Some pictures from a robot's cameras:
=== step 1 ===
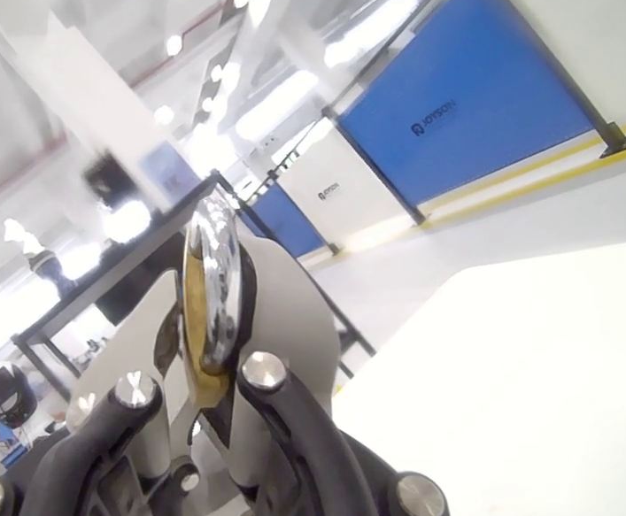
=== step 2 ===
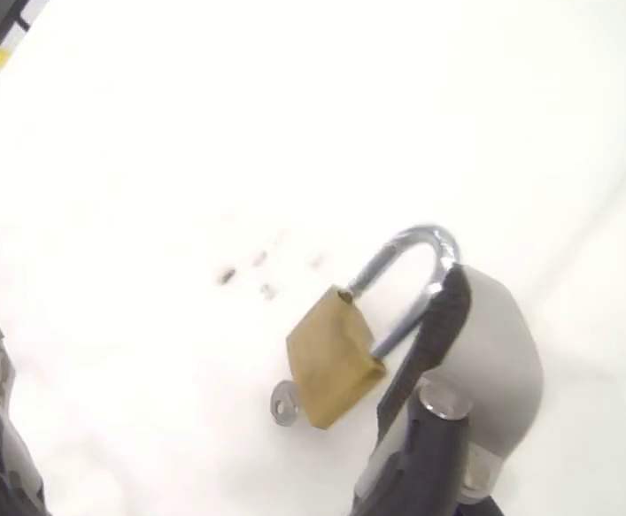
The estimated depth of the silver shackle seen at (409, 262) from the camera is 0.2 metres.
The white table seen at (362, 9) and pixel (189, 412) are 0.2 metres apart.
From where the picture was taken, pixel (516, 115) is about 0.2 metres away.
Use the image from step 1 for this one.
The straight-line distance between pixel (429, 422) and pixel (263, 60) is 5.6 metres.
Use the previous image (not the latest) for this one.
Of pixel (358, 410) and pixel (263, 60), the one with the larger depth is pixel (263, 60).
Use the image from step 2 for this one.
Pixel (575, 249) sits 0.2 metres from the camera.
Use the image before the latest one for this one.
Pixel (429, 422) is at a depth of 0.5 metres.
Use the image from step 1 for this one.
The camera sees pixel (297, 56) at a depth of 5.3 metres.
